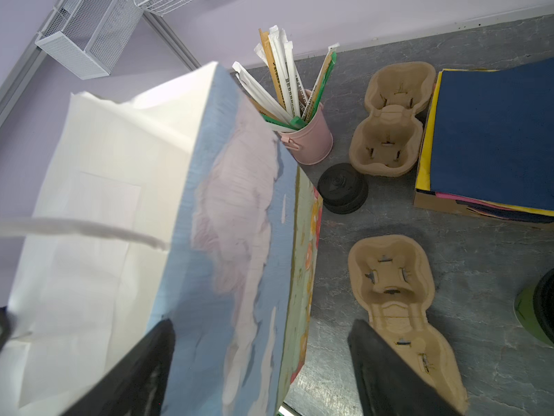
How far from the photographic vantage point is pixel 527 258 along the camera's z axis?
1.096 ft

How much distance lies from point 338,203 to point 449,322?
21.9 centimetres

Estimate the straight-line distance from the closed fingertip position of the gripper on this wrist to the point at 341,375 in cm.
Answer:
36.0

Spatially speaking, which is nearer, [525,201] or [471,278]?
[525,201]

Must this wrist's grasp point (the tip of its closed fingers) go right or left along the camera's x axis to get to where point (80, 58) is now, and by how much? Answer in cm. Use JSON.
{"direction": "left", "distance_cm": 41.7}

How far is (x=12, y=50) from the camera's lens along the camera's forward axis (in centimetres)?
45.5

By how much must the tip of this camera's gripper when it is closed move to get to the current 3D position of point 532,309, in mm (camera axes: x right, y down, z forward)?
(262, 47, 160)

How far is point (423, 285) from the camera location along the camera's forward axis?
0.337 meters

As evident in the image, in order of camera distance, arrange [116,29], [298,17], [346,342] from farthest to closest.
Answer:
[298,17] > [116,29] > [346,342]

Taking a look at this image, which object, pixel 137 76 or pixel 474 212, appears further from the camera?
pixel 137 76

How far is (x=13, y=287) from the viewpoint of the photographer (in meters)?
0.129

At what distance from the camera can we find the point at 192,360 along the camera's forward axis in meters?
0.105

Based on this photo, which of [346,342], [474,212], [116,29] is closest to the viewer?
[474,212]

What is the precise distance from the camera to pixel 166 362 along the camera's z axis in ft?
0.289

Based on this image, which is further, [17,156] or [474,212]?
[17,156]

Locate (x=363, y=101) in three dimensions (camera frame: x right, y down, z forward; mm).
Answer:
(185, -218, 515)

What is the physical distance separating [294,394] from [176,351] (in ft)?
1.264

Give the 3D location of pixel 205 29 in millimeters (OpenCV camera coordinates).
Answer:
(-221, -513, 684)

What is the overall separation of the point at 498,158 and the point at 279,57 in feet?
1.159

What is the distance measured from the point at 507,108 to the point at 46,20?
90.0cm

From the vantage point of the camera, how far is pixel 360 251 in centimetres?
38.5

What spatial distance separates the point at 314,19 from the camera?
56.8cm

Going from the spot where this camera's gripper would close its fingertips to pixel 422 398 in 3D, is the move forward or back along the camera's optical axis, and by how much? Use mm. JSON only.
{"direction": "back", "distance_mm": 33}

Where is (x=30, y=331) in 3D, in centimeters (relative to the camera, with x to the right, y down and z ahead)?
(-14.5, 6.8, 12.9)

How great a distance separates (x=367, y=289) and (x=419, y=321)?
0.072 m

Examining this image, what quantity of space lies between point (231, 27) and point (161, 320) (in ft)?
2.561

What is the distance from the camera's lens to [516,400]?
0.987ft
